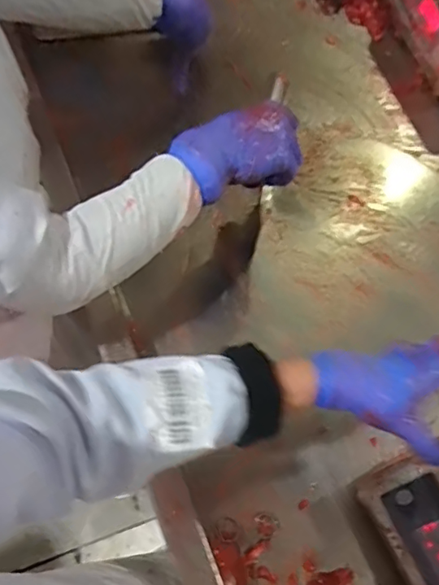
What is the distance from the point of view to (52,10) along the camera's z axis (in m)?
0.702

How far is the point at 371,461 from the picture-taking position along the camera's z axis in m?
0.571

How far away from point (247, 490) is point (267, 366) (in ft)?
0.654

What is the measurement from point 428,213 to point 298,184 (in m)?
0.180

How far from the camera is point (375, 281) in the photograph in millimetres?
708

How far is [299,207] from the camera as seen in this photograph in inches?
30.28

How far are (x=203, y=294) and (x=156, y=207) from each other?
0.643 feet

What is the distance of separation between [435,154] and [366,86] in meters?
0.150

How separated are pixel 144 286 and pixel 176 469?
247 mm

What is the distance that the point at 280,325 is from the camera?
66.3 cm

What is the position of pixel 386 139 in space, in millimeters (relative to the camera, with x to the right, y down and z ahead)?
(238, -199, 823)

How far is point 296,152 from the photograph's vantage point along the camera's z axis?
61.3 cm

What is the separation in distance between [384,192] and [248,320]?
27.6 centimetres

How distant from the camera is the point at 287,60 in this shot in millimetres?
903

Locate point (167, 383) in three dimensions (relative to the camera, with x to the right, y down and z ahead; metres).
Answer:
(-0.037, 0.069, 0.377)

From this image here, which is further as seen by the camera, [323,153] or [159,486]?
[323,153]

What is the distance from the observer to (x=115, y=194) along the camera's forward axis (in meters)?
0.544

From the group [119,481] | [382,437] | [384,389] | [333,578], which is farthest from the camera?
[382,437]

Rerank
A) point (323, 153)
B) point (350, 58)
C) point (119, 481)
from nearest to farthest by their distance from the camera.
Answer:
point (119, 481) < point (323, 153) < point (350, 58)

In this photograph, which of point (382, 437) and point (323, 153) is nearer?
point (382, 437)

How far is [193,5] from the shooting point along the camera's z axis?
30.36 inches

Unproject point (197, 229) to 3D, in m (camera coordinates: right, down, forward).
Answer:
(-0.027, -0.069, 0.725)
